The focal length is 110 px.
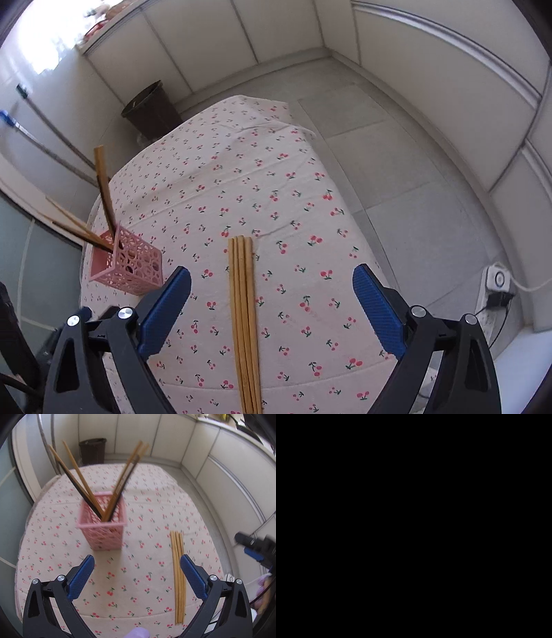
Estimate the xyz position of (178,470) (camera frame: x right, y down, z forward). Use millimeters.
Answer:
(504, -702, 1130)

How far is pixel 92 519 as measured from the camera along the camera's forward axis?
0.202 metres

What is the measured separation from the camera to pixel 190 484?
98.1cm

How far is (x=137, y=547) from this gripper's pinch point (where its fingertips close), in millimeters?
113

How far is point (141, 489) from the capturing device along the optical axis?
348 millimetres

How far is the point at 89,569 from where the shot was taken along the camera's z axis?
0.306 feet

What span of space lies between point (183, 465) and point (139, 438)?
607mm

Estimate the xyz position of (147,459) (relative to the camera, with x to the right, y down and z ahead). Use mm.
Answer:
(114, -782, 1060)

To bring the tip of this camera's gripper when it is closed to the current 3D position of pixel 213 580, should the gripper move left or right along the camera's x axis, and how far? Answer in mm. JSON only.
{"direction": "right", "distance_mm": 58}

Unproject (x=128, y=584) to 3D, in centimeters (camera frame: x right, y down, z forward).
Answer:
(-1.8, 11.9, 19.5)

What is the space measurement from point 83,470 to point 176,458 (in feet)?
3.707

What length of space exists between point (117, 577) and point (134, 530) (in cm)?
12.1

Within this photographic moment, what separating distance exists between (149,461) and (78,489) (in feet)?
3.923

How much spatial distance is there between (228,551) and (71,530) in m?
0.931

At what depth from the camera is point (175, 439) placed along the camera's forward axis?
816mm

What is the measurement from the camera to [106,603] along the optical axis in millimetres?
164

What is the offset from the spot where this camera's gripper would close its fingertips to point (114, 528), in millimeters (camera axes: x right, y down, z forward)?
(-36, -31, 33)

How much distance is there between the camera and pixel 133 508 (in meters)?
0.306

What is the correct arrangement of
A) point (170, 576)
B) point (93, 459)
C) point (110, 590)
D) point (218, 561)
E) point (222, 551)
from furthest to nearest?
point (93, 459) → point (222, 551) → point (218, 561) → point (170, 576) → point (110, 590)

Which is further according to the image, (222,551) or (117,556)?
(222,551)

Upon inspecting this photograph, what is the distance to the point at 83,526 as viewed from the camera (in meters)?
0.140

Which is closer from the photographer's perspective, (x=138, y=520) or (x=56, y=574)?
(x=56, y=574)

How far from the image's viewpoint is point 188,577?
85mm

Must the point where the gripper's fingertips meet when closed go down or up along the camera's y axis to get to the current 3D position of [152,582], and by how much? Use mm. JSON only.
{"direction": "down", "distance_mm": 85}

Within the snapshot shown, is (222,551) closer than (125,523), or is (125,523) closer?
(125,523)

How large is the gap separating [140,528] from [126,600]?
17.4cm

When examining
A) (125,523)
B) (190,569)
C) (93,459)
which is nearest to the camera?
(190,569)
